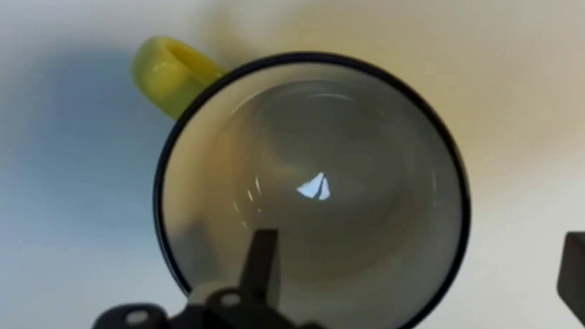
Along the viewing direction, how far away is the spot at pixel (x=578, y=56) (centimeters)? approx. 21.9 cm
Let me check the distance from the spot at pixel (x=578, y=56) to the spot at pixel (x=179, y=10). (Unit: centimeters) approx. 17.3 cm
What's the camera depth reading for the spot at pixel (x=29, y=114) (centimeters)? approx. 26.0 cm
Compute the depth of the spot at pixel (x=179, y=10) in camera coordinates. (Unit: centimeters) approx. 23.9 cm
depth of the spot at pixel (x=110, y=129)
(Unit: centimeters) approx. 25.5 cm
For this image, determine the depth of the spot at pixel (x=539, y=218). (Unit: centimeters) approx. 23.5 cm
